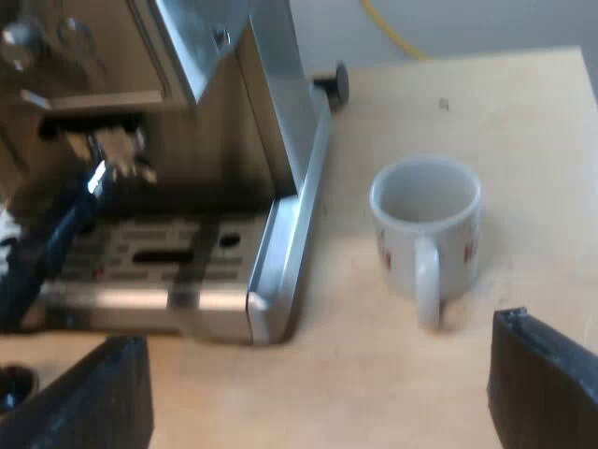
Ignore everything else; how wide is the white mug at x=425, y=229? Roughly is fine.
8 cm or so.
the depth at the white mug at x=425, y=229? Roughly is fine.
It's about 40 cm away.
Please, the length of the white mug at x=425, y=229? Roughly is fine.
Somewhere around 13 cm.
